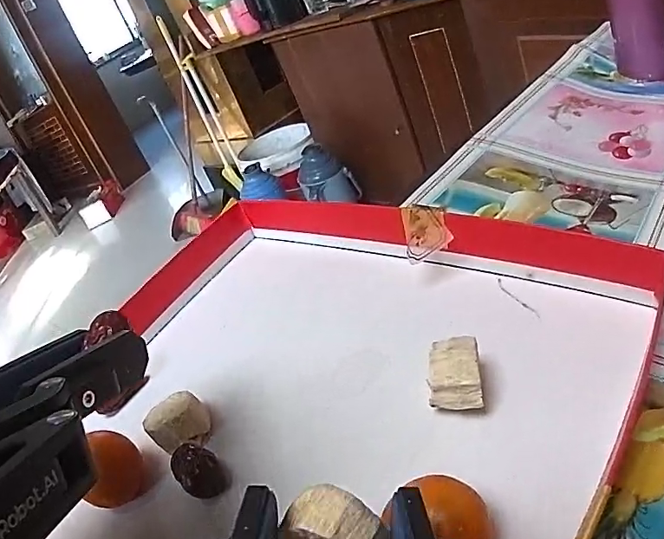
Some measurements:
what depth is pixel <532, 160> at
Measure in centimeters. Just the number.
34.2
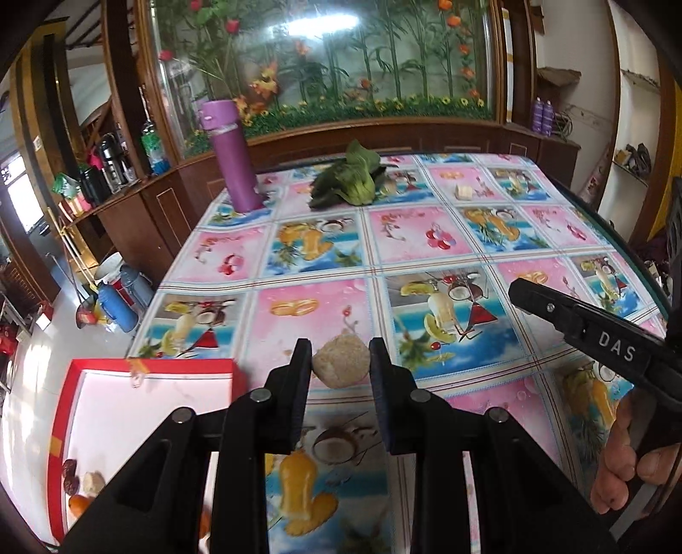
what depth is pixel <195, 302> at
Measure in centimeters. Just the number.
29.7
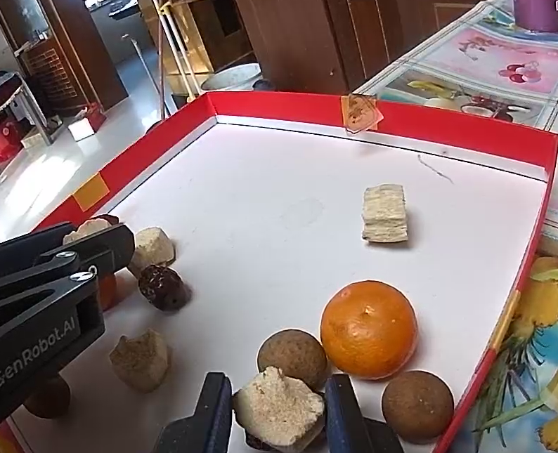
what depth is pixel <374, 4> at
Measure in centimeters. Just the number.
132.2
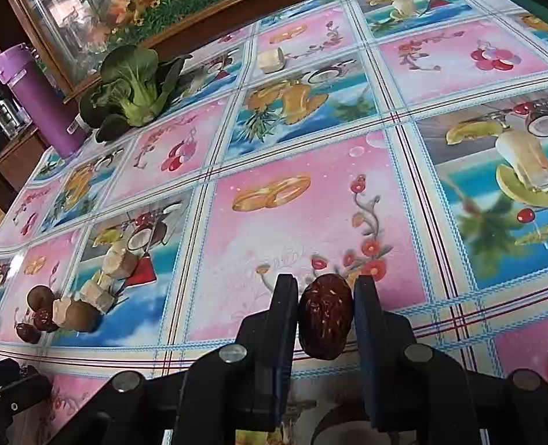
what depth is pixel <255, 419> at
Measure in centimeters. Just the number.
6.7
